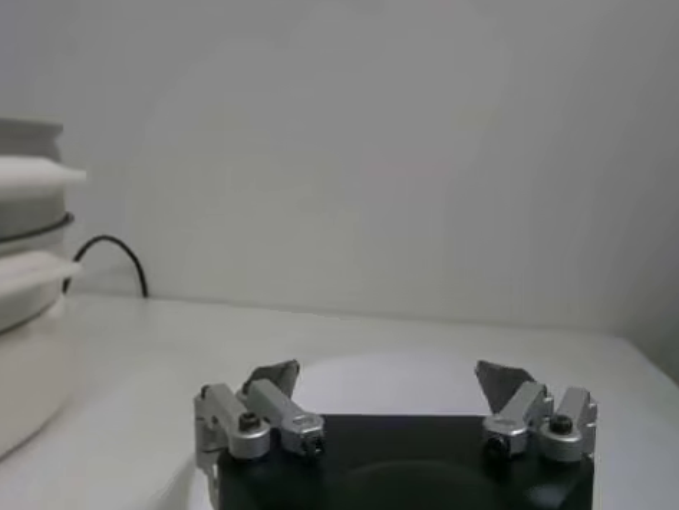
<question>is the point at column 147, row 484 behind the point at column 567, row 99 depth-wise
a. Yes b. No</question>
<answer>b.</answer>
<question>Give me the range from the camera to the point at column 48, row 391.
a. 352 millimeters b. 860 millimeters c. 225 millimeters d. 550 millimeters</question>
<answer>a.</answer>
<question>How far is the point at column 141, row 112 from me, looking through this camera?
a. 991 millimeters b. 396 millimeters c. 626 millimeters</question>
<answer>c.</answer>
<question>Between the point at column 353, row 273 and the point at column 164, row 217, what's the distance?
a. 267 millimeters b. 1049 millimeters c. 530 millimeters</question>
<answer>a.</answer>
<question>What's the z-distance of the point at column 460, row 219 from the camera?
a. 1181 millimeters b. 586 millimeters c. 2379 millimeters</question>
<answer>b.</answer>
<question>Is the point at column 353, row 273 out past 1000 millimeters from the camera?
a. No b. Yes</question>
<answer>a.</answer>
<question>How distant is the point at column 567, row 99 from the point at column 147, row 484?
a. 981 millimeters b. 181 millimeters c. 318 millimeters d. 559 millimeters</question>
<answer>d.</answer>
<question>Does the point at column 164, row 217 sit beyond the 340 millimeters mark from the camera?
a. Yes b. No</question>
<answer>a.</answer>
